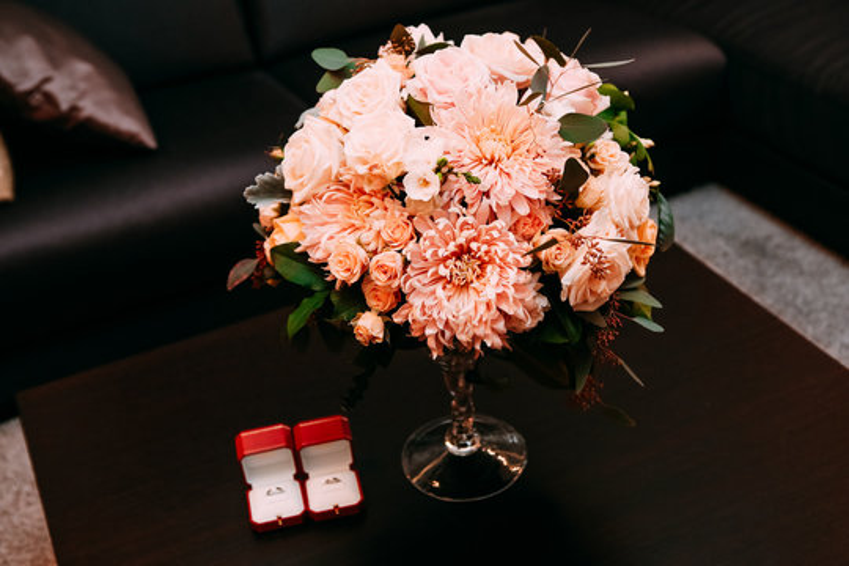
Looking at the picture, what's the actual width of the pink dahlia flower at x=467, y=285 (meters)? Number only.
0.120
Would you say the peach rose at x=595, y=266 or the vase stem at x=459, y=403 is farther from the camera?
vase stem
Before I pick it up, is the glass vase at x=463, y=444 wider than 0.1 m? Yes or no?
Yes
Looking at the picture, what's the actual width of the vase stem at x=459, y=403 (meters)? Number only.
0.022
Test: the flower bouquet at x=464, y=219 width greater than 0.2 m? Yes or no?
Yes
Order the glass vase at x=463, y=444 and the flower bouquet at x=464, y=219 by distance to the camera: which is closest?
flower bouquet
